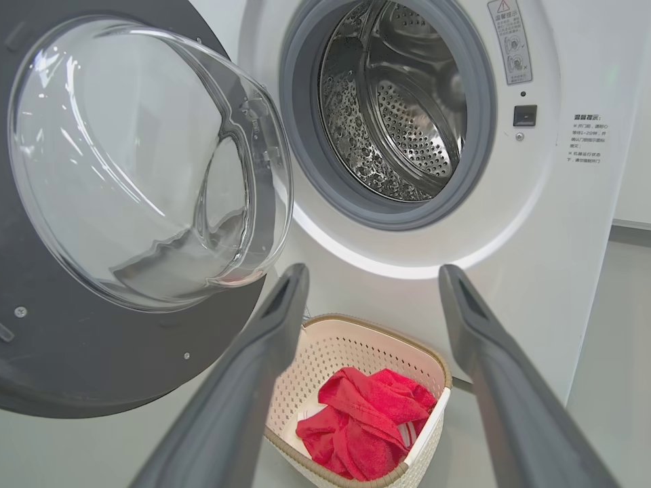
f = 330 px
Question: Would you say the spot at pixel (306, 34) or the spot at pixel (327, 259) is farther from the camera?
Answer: The spot at pixel (327, 259)

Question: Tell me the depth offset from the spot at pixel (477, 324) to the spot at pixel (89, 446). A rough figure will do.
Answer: 600 millimeters

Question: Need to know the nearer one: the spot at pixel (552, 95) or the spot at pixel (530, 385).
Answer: The spot at pixel (530, 385)

